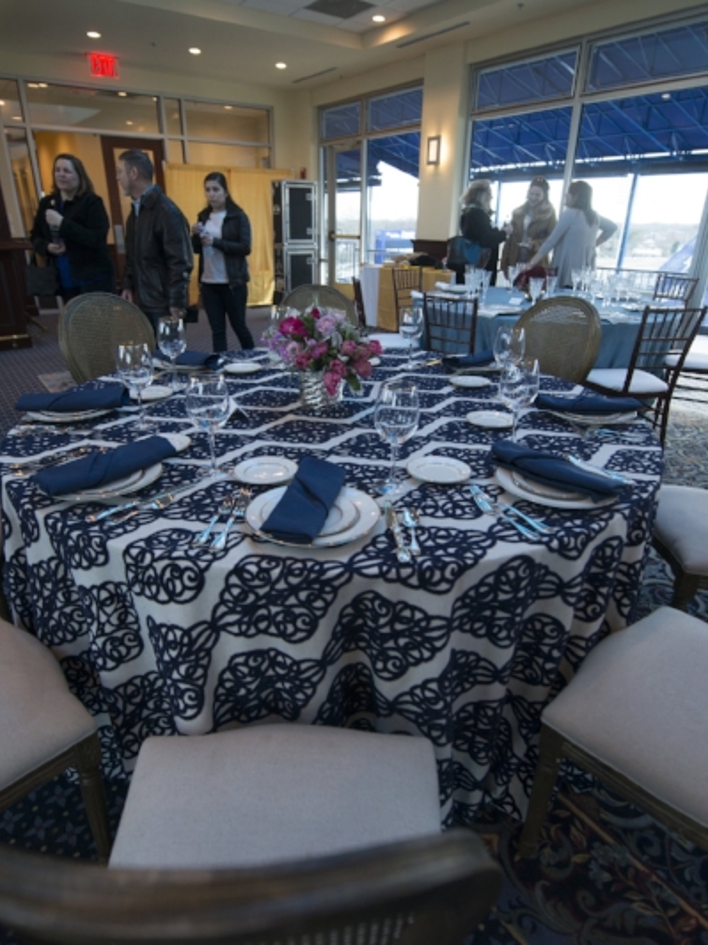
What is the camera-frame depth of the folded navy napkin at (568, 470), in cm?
113.2
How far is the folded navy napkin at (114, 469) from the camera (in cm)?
114.4
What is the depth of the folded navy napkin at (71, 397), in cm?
160.8
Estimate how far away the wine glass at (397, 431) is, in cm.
123.7
